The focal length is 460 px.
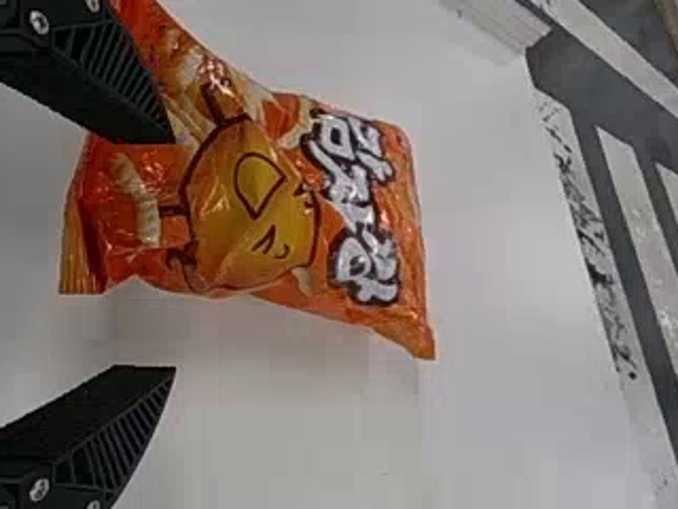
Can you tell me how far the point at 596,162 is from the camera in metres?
2.788

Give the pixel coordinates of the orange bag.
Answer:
(251, 213)

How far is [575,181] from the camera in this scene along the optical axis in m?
2.506

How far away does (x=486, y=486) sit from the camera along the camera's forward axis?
33.3 centimetres

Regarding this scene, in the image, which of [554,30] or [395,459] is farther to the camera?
[554,30]

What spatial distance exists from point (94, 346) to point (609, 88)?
410.6 centimetres

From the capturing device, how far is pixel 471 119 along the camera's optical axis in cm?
49.9

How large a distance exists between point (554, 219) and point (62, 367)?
50.4 cm

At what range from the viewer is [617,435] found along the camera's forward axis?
45.9 centimetres

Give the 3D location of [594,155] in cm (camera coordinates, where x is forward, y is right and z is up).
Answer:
(280.8, 156.1, 60.4)

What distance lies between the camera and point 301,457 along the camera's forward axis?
0.259 m

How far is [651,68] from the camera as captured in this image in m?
4.507

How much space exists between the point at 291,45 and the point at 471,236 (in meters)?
0.227

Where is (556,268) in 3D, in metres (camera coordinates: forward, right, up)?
(0.497, 0.234, -0.015)

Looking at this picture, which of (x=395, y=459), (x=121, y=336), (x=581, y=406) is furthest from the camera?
(x=581, y=406)

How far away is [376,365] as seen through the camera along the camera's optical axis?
0.311 meters

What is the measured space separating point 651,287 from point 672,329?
26.4cm

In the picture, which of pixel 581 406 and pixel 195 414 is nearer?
pixel 195 414
